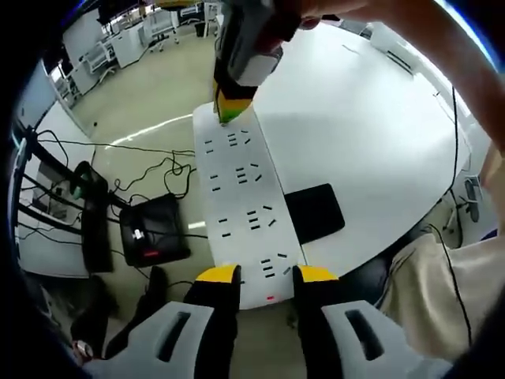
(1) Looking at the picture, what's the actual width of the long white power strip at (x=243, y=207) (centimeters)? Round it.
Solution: 7
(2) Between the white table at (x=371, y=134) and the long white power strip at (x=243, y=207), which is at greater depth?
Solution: white table
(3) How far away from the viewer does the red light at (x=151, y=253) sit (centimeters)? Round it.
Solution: 71
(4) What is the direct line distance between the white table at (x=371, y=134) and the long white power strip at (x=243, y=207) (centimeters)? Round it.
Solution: 22
